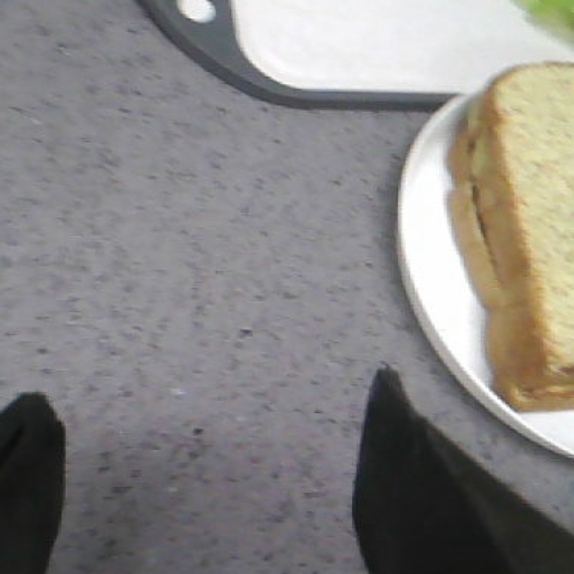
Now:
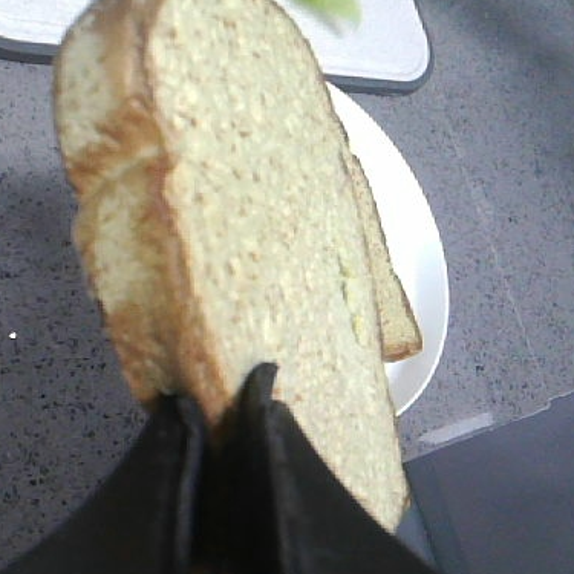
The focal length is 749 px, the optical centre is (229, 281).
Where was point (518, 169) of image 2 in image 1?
out of view
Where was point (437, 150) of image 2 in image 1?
out of view
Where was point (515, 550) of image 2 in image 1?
out of view
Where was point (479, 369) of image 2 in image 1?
out of view
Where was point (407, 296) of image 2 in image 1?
out of view
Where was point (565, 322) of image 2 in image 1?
out of view
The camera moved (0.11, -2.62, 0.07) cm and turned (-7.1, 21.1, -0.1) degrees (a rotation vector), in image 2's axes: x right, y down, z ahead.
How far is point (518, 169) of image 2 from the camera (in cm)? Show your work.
Same point in image 1: out of view, so can't triangulate
Depth by eye ≈ 49.7 cm
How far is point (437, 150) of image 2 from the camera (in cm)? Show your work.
Same point in image 1: out of view, so can't triangulate
Depth by eye ≈ 45.3 cm
